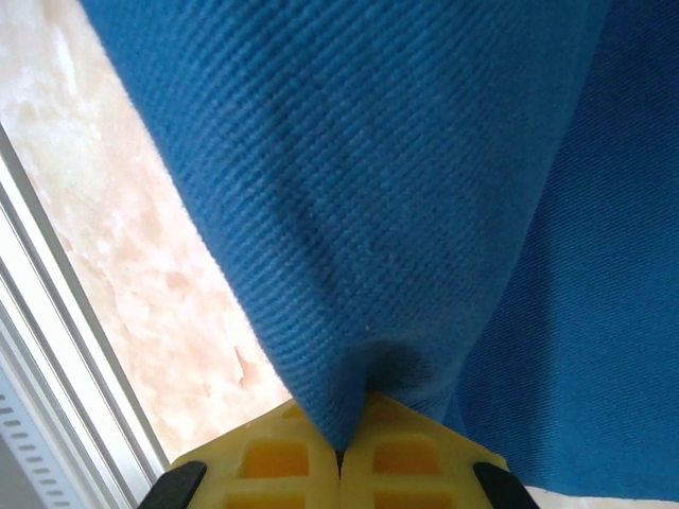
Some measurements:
line length the long pants at (424, 159) to the pale metal rail at (53, 350) (cm): 30.0
camera depth of the surface at (406, 233) (cm): 6.2
distance the surface at (85, 461) to the surface at (473, 454) (cm): 33.2
more distant of the long pants at (424, 159) / the pale metal rail at (53, 350): pale metal rail
deeper object, the surface at (85, 461) vs the surface at (473, 454): surface at (85, 461)
proximity winner the surface at (176, 271) vs the surface at (475, 235): surface at (475, 235)
the surface at (395, 460) distance from viewpoint (cm): 7.2
depth to the surface at (220, 446) (cm): 6.9
